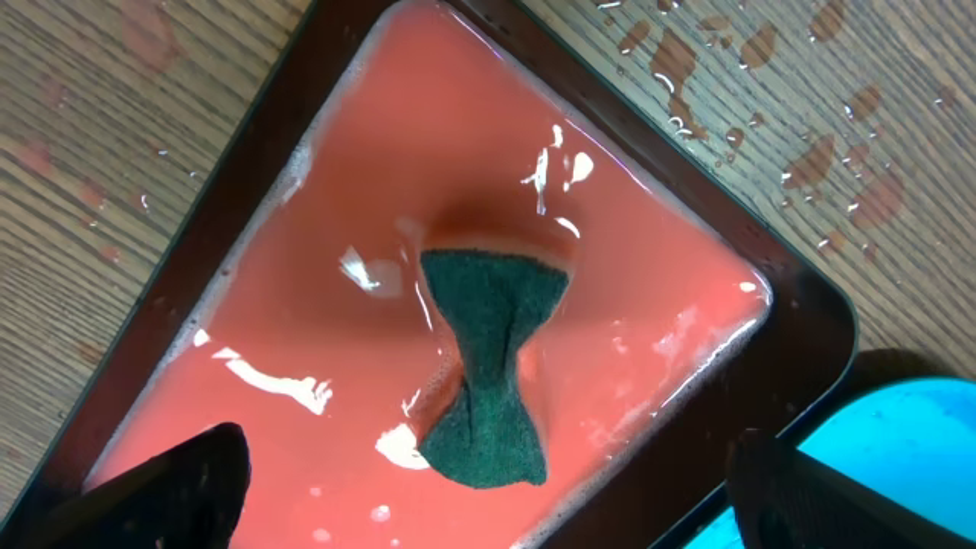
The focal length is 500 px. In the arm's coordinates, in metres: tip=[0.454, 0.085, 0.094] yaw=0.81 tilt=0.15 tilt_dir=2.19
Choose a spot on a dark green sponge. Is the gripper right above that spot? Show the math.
Dark green sponge: pixel (496, 290)
Spot straight below the gripper: (481, 317)
Offset right in the image ≈ 0.005 m
Offset up in the image ≈ 0.009 m
Image right, in the arm's axes = (cos(yaw), sin(yaw)) = (cos(0.81), sin(0.81)) = (0.689, 0.724)
Image up, in the arm's axes = (-sin(yaw), cos(yaw)) = (-0.724, 0.689)
Move = offset right × image right + offset up × image up = 0.005 × (0.689, 0.724) + 0.009 × (-0.724, 0.689) = (-0.003, 0.010) m
Target = tip + move = (0.454, 0.085) + (-0.003, 0.010) = (0.451, 0.095) m
Distance to move = √((-0.003)² + 0.010²) = 0.010 m
Lined up (within 0.02 m)? 0.010 < 0.02, so yes
